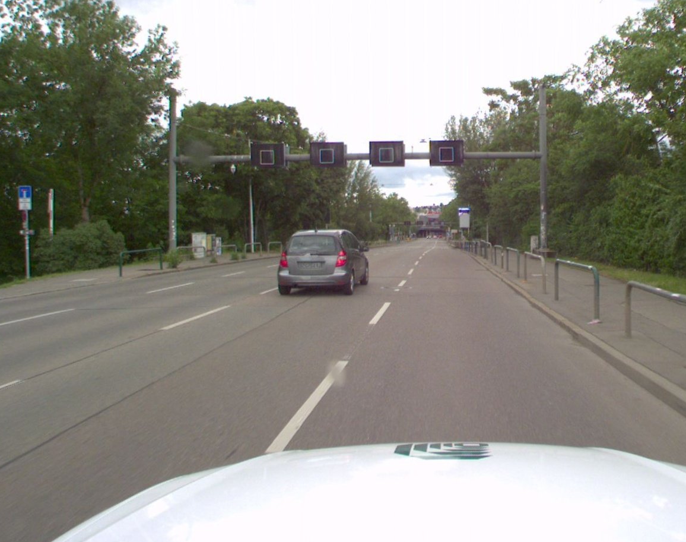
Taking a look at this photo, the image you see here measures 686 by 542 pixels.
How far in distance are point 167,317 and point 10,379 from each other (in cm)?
442

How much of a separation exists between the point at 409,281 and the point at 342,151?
1447cm

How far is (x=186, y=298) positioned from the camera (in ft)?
46.4

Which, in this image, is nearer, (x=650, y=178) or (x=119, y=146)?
(x=650, y=178)

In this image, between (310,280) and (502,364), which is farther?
(310,280)

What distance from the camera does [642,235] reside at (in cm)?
1729

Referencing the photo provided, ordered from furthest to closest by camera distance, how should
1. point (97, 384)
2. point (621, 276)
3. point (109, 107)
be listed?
point (109, 107)
point (621, 276)
point (97, 384)

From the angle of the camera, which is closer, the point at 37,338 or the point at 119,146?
the point at 37,338

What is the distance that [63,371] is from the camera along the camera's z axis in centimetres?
717

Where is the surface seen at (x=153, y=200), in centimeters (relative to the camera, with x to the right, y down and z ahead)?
(-1341, -530, 4489)

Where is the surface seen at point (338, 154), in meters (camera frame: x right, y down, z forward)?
(0.01, -6.11, 30.42)

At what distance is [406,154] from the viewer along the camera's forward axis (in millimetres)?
30235

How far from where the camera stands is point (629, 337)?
7.17m

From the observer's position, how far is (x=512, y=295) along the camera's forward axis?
13422 millimetres

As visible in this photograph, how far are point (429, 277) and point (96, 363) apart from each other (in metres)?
13.0

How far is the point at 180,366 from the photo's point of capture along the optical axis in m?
7.10

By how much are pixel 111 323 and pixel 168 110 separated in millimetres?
22976

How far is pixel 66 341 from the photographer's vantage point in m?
9.18

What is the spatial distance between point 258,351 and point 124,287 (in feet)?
38.0

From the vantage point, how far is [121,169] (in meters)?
34.6

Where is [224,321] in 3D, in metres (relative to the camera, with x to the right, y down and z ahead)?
(-1.92, 0.82, 10.47)

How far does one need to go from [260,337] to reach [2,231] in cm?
3709

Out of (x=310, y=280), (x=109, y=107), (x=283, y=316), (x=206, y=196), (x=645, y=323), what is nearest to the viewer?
(x=645, y=323)
